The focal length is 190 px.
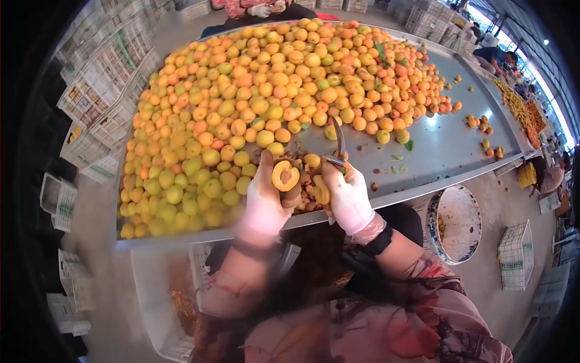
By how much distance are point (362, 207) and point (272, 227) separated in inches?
5.72

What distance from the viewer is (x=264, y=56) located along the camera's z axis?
0.459 meters

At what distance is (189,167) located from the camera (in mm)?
416

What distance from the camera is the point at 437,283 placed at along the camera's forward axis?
219 mm

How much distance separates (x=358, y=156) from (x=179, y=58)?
0.718 m

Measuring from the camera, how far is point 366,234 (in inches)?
10.65

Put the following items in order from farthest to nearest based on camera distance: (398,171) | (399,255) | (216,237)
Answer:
(398,171) → (216,237) → (399,255)

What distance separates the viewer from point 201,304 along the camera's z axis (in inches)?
10.02

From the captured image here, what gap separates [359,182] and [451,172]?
48.9cm

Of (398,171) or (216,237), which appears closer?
(216,237)

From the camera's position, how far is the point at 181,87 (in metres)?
0.455

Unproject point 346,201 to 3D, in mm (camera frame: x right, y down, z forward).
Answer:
(63, 20, 266)

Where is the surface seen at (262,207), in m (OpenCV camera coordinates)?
(-0.062, 0.031, 0.274)

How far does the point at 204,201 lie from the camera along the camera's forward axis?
0.382m

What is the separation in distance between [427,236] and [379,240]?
434 mm

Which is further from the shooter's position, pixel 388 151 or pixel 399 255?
pixel 388 151

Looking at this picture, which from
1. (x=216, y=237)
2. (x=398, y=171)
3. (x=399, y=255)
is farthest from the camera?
(x=398, y=171)

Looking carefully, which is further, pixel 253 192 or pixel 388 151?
pixel 388 151

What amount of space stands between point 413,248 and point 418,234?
0.164 m

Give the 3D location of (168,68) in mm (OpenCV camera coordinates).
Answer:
(-490, -432, 435)

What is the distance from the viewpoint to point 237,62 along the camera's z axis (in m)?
0.470

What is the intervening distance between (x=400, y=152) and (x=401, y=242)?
0.353 metres

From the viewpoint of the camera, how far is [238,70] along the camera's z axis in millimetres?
471
